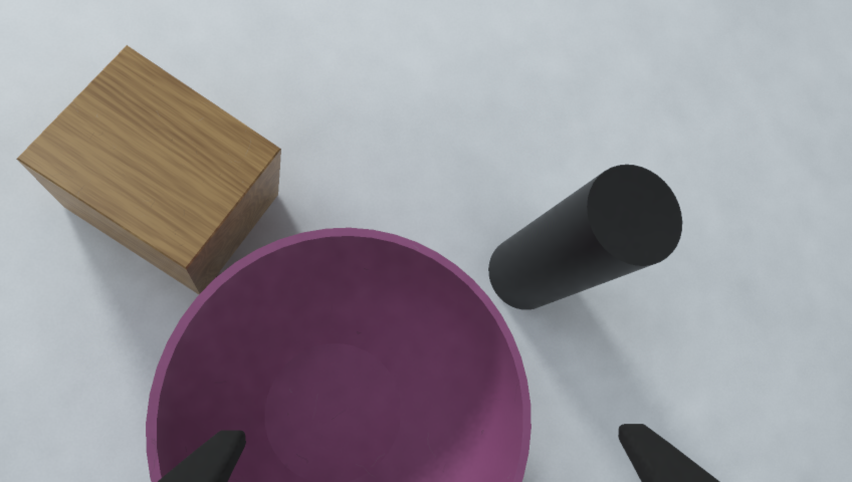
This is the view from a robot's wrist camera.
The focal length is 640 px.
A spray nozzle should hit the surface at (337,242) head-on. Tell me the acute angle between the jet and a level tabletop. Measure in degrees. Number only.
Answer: 3
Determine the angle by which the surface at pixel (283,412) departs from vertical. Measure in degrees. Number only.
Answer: 90
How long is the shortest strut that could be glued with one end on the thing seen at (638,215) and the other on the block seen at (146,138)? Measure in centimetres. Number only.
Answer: 9
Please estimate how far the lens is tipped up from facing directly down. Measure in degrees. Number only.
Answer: 20
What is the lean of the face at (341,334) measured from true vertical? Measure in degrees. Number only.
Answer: 55
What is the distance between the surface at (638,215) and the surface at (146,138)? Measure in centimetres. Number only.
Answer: 16
